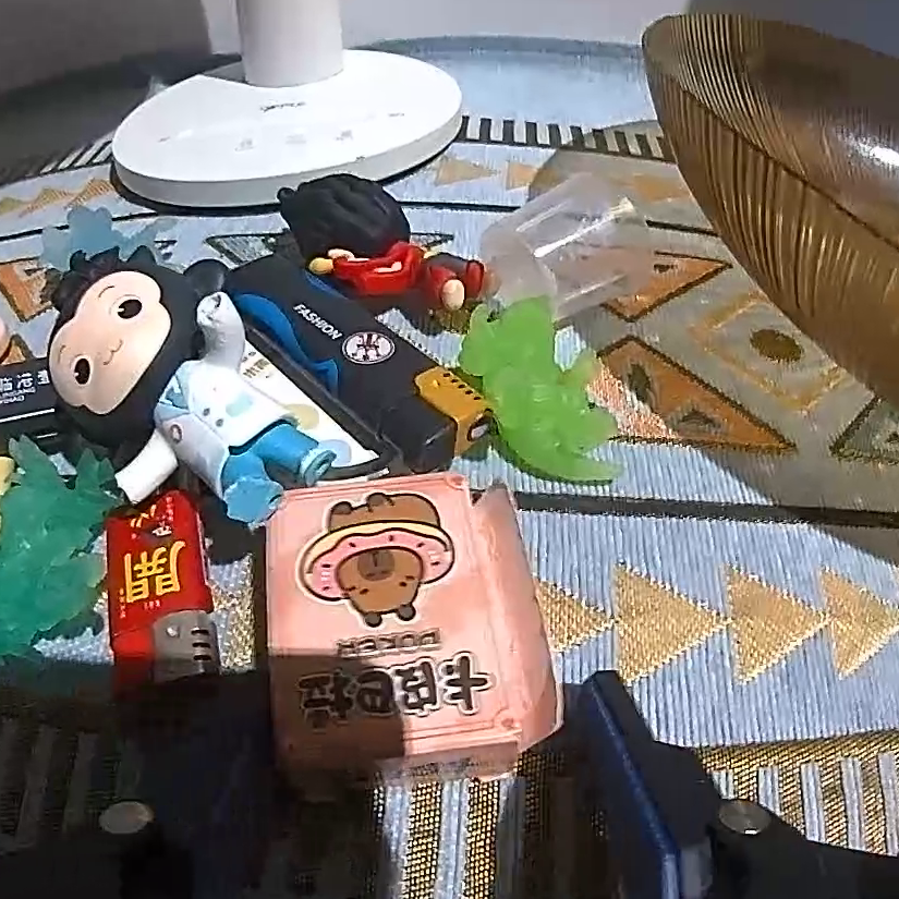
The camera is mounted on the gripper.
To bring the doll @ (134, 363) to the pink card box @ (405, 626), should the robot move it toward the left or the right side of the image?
right

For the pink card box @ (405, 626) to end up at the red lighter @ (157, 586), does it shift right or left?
left

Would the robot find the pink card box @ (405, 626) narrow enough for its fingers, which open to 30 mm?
no

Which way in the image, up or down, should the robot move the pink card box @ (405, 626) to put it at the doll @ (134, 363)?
up

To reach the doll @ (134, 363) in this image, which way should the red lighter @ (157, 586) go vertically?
up

